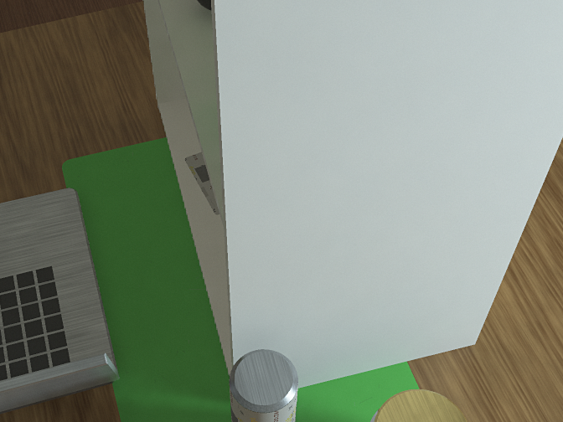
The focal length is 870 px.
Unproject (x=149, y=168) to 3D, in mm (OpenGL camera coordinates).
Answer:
(-145, 47, -957)

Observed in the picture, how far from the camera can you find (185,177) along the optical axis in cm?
93.9

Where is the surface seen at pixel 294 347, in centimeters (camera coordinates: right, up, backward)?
(1.1, -11.6, -73.7)

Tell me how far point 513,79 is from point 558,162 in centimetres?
47.7

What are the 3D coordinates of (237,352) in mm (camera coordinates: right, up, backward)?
(-36, -116, -714)

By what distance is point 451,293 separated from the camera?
2.413 feet

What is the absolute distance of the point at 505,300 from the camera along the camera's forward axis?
866mm

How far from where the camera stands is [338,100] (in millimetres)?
501

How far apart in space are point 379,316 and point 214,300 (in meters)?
0.19

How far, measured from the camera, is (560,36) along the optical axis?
509 millimetres

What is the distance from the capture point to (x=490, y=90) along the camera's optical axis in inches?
20.94

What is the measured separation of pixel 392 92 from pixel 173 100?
534 mm

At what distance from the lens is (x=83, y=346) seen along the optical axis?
0.81 m

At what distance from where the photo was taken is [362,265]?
0.66 m

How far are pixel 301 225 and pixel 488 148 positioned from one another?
13.6 cm

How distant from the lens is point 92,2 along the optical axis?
2.06 meters

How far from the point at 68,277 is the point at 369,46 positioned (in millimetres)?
488

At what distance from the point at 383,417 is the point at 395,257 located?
128 millimetres
